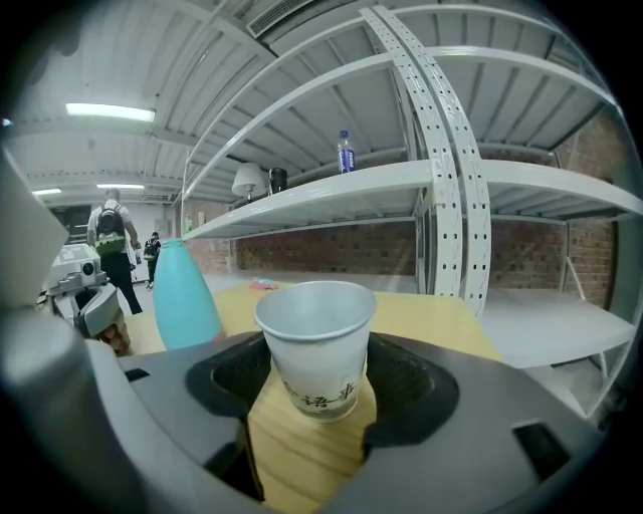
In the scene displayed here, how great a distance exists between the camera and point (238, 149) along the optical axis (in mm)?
685

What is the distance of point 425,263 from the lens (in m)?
0.717

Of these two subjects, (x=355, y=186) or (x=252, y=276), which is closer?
(x=355, y=186)

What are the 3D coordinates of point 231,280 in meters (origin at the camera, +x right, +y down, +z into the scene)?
(-0.678, 0.184, 1.093)

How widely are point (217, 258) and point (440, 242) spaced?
2.593 meters

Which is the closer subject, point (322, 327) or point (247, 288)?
point (322, 327)

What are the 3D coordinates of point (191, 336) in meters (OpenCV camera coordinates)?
(-0.141, 0.088, 0.128)

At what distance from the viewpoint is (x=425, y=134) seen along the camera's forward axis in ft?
0.743

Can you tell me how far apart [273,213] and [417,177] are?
0.442 metres

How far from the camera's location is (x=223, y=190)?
120.6cm

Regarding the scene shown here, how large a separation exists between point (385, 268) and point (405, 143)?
29.39 inches

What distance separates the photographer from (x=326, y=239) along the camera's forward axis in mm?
1108

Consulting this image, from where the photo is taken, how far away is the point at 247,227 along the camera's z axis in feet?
3.014

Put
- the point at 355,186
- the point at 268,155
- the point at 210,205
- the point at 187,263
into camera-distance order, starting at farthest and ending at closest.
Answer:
the point at 210,205 → the point at 268,155 → the point at 355,186 → the point at 187,263

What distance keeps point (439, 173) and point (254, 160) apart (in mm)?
992

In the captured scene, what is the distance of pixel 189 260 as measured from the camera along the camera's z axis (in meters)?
0.147

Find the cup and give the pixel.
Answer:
(314,347)

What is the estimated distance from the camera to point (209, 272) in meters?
2.364
